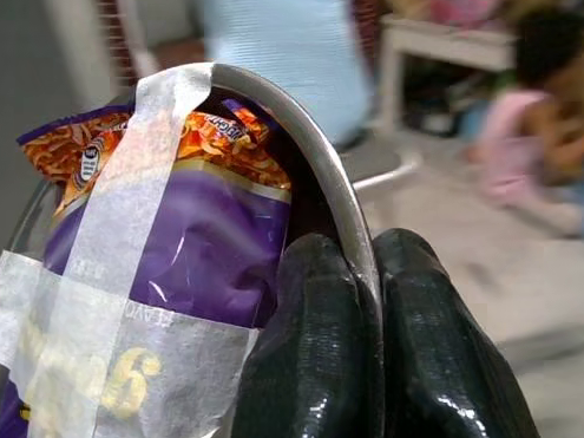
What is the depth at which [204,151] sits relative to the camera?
11.6cm

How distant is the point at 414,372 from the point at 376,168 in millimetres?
781

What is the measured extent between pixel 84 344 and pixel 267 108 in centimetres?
7.1

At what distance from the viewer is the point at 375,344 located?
0.237 feet

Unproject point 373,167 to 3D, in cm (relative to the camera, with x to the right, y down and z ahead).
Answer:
(14.0, -8.9, 82.6)

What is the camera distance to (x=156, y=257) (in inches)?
4.35

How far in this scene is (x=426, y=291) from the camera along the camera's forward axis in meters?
0.07

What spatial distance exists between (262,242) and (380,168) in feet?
2.40

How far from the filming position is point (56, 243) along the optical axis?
140mm

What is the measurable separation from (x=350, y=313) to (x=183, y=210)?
0.190 feet

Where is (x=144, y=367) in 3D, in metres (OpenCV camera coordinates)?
(-0.032, 0.033, 0.106)

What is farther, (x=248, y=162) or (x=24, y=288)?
(x=24, y=288)

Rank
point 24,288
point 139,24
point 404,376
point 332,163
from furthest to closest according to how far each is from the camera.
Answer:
1. point 139,24
2. point 24,288
3. point 332,163
4. point 404,376

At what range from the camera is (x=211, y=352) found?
0.11m

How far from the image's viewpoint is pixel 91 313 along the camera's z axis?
0.382ft

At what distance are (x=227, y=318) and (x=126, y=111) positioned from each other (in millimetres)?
74

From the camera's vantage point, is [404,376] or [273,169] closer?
[404,376]

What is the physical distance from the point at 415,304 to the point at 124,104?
11.3 centimetres

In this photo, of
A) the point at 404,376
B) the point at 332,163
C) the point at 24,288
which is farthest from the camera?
the point at 24,288

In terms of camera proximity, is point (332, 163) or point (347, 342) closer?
point (347, 342)

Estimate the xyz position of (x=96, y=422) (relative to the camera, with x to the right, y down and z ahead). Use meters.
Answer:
(-0.043, 0.045, 0.108)

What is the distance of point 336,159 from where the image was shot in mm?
99

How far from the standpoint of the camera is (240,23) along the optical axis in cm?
81.4
